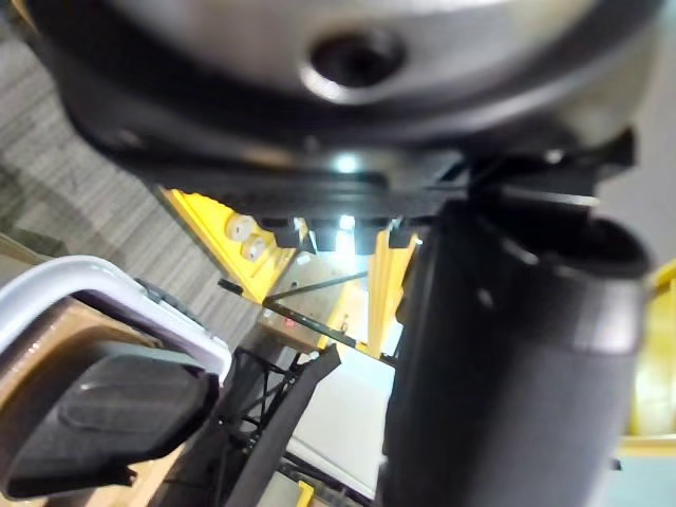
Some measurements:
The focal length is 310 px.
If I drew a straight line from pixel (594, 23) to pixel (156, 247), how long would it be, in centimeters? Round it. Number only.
128
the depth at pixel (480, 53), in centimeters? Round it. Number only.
4
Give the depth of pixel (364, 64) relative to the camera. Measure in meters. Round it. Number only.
0.04
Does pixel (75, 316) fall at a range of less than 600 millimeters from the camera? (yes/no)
Yes.
